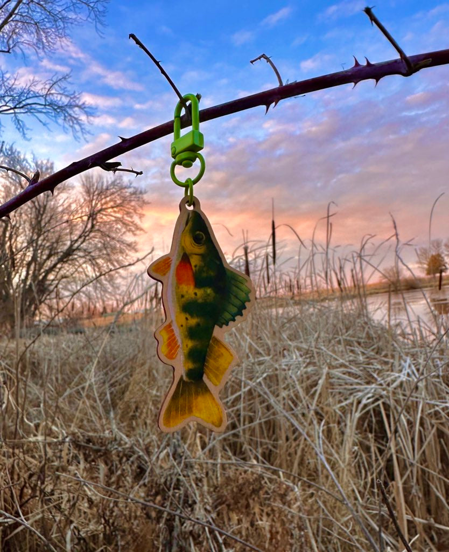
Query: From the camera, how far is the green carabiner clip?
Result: 226 mm
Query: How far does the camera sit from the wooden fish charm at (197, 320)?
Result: 230 mm
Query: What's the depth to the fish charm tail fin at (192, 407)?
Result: 230 mm
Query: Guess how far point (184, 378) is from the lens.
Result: 228 mm
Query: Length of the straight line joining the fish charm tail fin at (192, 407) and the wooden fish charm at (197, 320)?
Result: 29 mm
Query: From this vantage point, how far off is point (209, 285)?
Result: 233 mm
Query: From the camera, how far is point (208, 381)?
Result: 231 mm
